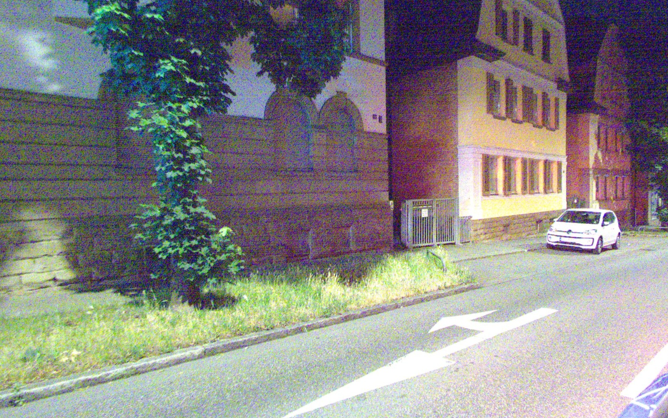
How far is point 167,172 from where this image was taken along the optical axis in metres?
4.54

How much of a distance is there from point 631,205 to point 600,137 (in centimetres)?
807

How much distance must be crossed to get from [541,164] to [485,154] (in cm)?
571

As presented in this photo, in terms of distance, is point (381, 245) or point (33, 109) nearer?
point (33, 109)

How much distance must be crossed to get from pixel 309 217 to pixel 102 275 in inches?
177

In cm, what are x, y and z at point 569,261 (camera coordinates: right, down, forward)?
(665, 141, 1132)

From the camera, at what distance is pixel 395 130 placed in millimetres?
17363

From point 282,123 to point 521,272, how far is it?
6.49 metres

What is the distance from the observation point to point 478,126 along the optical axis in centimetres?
1480

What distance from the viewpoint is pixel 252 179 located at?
8.58 meters

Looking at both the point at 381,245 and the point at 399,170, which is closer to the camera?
the point at 381,245

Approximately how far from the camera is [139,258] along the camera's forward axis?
7.00 meters

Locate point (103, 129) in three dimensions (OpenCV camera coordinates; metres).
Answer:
(-3.93, -1.31, 6.66)

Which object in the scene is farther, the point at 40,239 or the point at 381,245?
the point at 381,245

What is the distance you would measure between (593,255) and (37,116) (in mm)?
14554

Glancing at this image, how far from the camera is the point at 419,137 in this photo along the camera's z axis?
16.5 meters

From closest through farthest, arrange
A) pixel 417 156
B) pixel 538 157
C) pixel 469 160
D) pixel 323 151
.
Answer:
pixel 323 151 → pixel 469 160 → pixel 417 156 → pixel 538 157

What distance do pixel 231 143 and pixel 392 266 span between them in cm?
409

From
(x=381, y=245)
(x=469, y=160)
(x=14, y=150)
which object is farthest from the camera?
(x=469, y=160)

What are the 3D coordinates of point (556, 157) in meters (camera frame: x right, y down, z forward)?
(10.96, -2.45, 19.72)

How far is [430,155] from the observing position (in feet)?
52.8

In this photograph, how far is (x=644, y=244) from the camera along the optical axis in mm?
16452

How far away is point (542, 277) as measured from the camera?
862 cm
